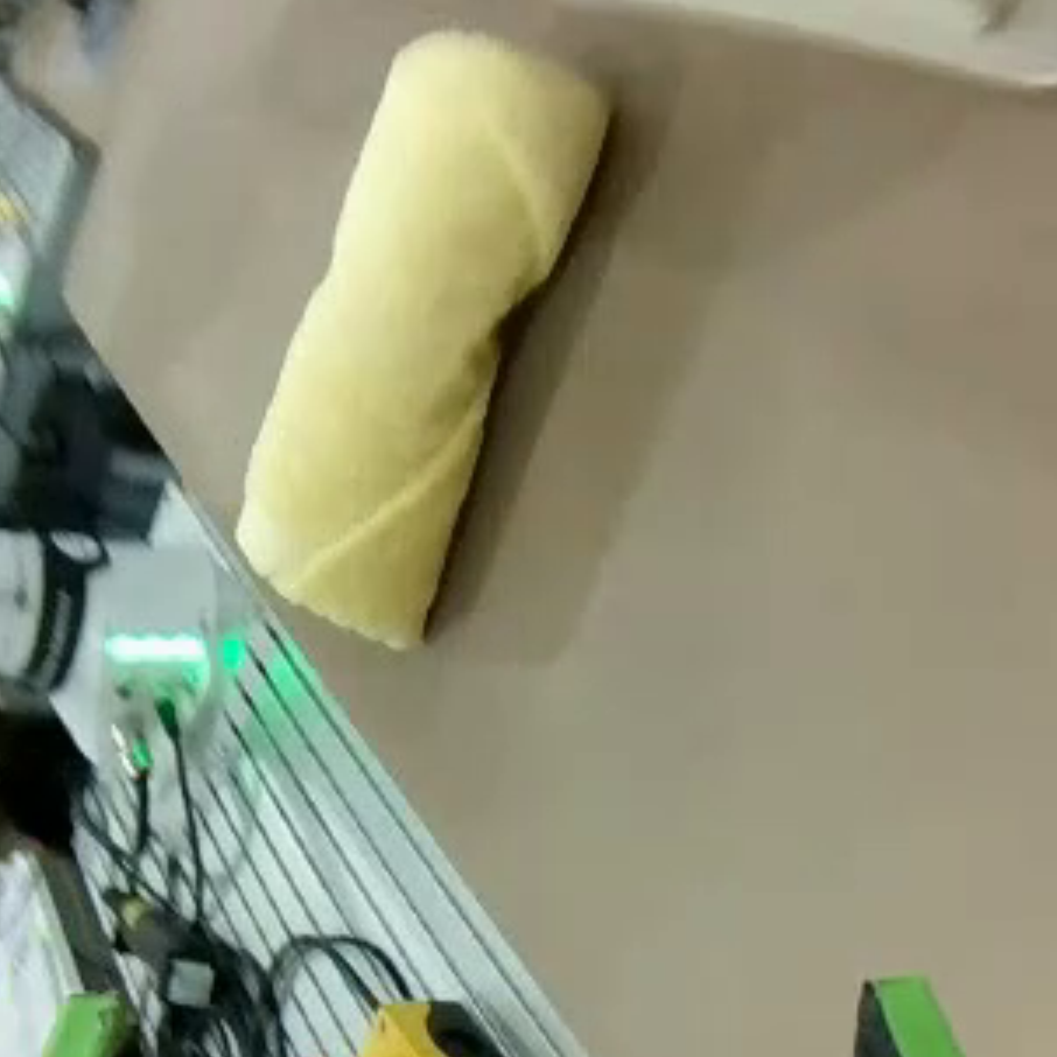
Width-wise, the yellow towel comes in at 72 millimetres.
